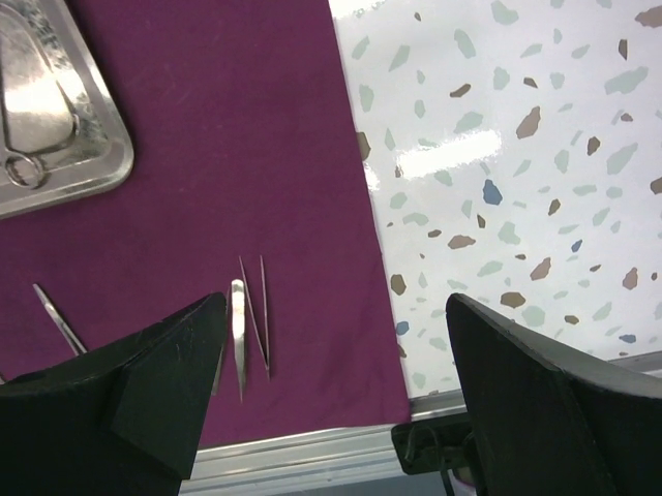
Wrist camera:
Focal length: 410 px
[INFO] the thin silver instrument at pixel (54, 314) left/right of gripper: left
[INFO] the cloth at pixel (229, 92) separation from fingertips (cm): 19.3
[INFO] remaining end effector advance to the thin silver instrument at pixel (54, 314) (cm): 10.8
